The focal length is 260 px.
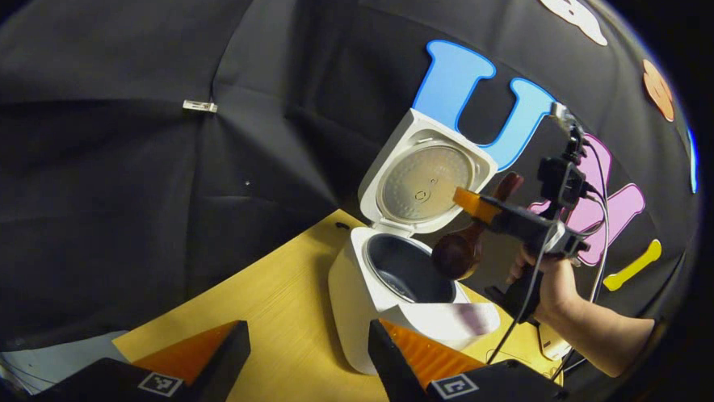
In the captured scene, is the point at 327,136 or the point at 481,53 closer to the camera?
the point at 481,53

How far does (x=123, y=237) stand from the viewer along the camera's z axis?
484 millimetres

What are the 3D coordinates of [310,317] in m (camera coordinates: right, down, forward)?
(-0.076, 0.238, 0.416)

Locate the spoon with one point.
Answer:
(461, 248)

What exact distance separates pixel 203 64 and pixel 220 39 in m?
0.091

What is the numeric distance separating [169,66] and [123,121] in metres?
0.180

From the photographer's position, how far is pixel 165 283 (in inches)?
26.05

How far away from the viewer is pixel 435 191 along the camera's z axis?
0.515 meters

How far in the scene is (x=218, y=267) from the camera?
0.833 m

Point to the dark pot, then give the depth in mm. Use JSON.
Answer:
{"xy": [409, 281], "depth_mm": 555}

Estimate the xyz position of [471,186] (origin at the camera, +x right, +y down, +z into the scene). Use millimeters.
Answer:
(246, -37, 518)

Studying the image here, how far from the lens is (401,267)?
0.564m

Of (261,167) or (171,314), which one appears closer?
(171,314)

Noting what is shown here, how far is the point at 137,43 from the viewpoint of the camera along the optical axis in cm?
29.6

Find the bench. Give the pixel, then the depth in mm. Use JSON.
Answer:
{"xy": [279, 365], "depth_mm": 295}

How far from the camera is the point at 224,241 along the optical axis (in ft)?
2.642

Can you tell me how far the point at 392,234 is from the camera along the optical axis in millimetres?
535

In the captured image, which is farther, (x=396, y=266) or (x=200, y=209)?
(x=200, y=209)

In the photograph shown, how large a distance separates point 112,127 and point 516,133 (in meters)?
0.921

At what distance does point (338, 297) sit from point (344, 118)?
50.8 centimetres
